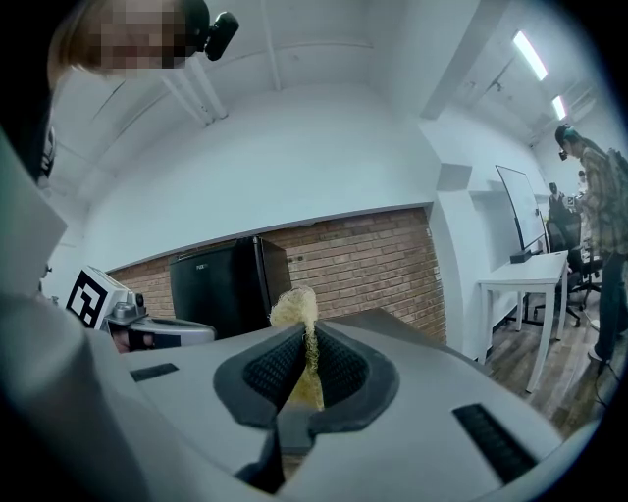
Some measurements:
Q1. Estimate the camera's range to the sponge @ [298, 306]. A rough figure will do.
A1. About 11cm.

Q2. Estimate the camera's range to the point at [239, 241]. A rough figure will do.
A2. About 44cm.

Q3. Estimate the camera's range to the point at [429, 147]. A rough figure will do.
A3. About 79cm.

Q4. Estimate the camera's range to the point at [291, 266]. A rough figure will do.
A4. About 102cm.

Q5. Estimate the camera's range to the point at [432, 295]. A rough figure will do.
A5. About 94cm.

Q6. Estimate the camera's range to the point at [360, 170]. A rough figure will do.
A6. About 97cm.

